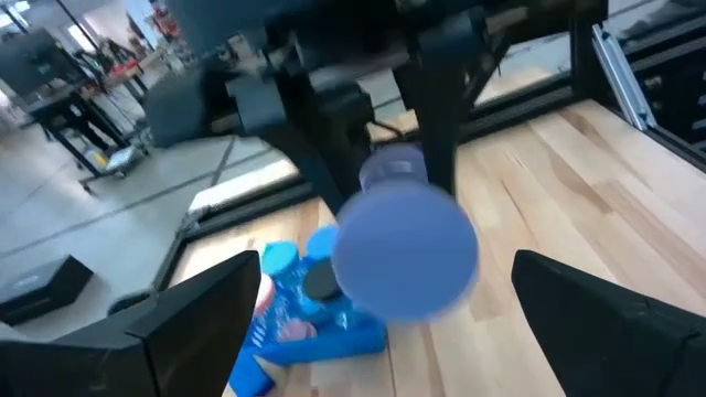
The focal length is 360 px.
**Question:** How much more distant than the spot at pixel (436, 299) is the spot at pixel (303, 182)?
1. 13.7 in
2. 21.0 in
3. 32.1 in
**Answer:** 2. 21.0 in

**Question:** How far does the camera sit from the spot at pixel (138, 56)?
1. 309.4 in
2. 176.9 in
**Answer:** 2. 176.9 in

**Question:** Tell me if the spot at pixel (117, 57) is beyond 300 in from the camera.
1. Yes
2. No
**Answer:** 2. No

